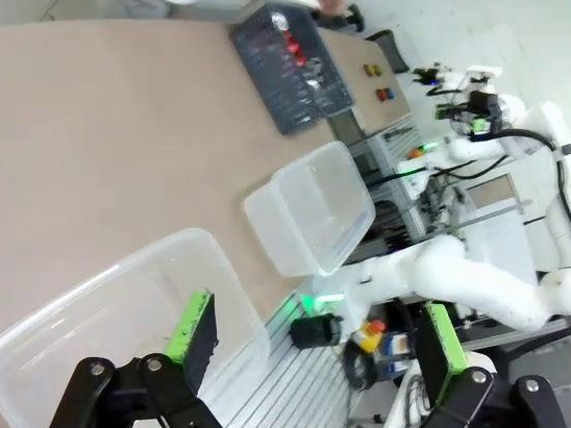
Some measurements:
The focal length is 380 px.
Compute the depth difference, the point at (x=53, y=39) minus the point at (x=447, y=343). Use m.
About 0.359 m further away.
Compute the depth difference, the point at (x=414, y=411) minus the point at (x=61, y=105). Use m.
About 0.575 m further away.
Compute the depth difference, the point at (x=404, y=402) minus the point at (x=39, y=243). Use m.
About 0.633 m further away.
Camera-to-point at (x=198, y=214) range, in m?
Looks like 0.614 m.
